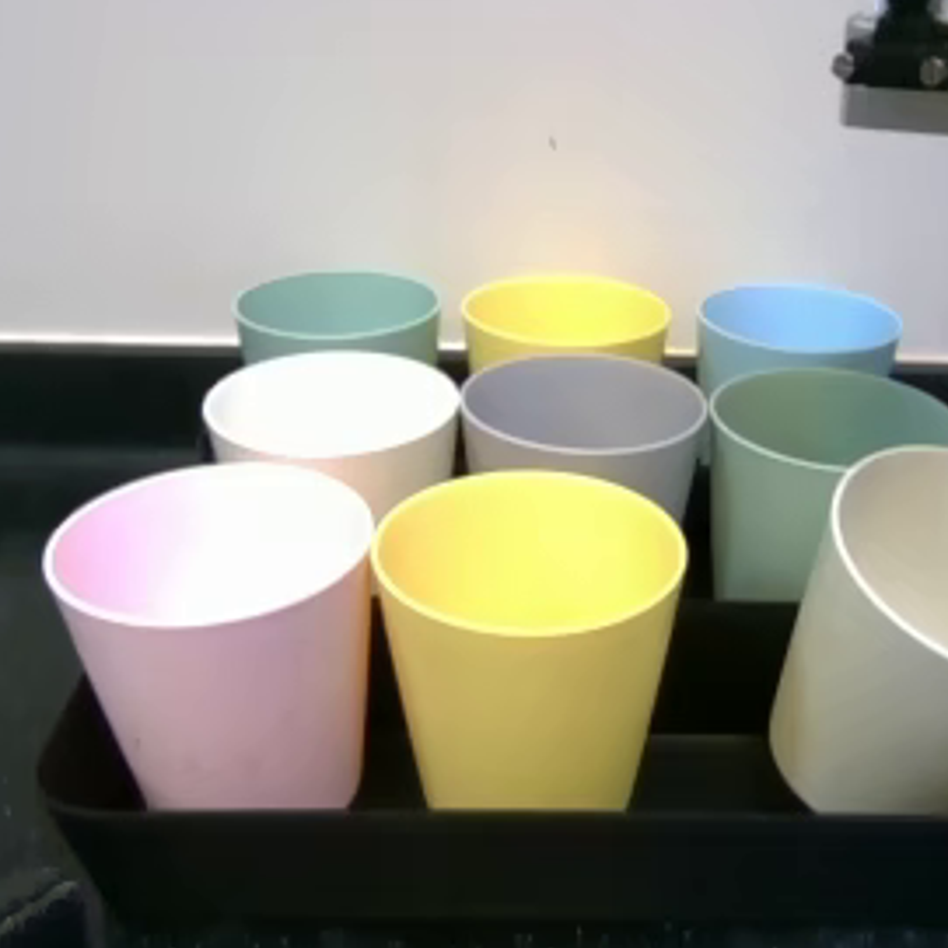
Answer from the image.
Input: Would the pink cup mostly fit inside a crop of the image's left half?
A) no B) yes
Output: B
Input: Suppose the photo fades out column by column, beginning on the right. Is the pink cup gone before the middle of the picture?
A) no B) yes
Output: A
